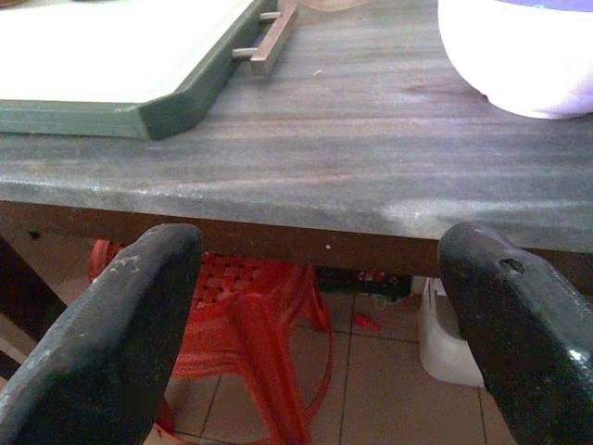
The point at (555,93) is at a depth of 0.18 m.
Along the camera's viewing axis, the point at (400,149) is 0.20 m out.
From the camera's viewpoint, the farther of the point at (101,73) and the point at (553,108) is the point at (101,73).
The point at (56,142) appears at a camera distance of 0.23 m.
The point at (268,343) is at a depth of 0.48 m.
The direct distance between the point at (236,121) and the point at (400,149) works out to 0.10 m.
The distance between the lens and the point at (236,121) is 0.24 m.
